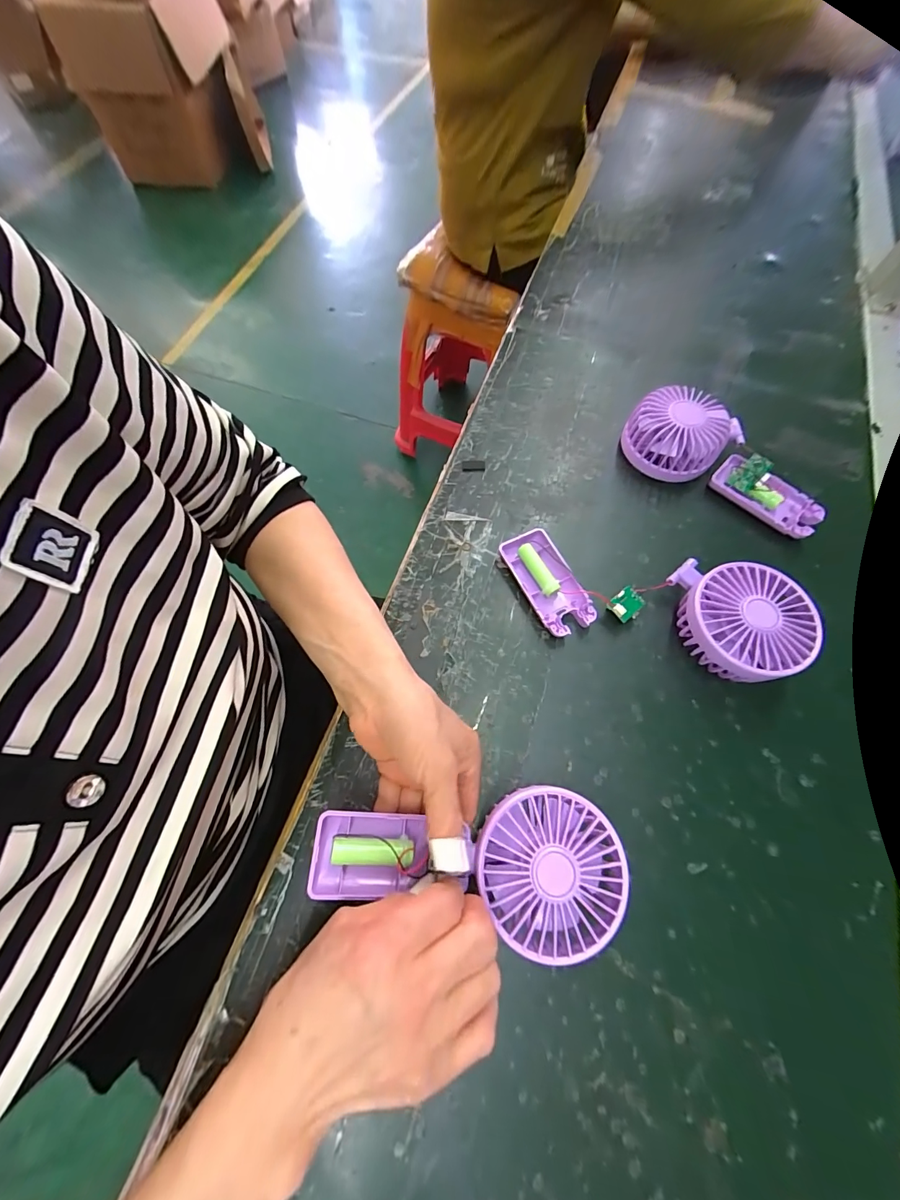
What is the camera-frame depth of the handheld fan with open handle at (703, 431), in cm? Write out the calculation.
Edge pixels: (624, 424), (825, 510)
True size across the view ≈ 20.1 cm
Size in pixels = √((825 − 624)² + (510 − 424)²) = 219 px
Focal length ≈ 410 px
Depth = focal length × true size ÷ size in pixels = 410 × 20.1 ÷ 219 = 37.6 cm
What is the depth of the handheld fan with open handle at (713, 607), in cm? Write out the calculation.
Edge pixels: (515, 582), (823, 630)
True size across the view ≈ 24.6 cm
Size in pixels = √((823 − 515)² + (630 − 582)²) = 312 px
Depth = focal length × true size ÷ size in pixels = 410 × 24.6 ÷ 312 = 32.3 cm
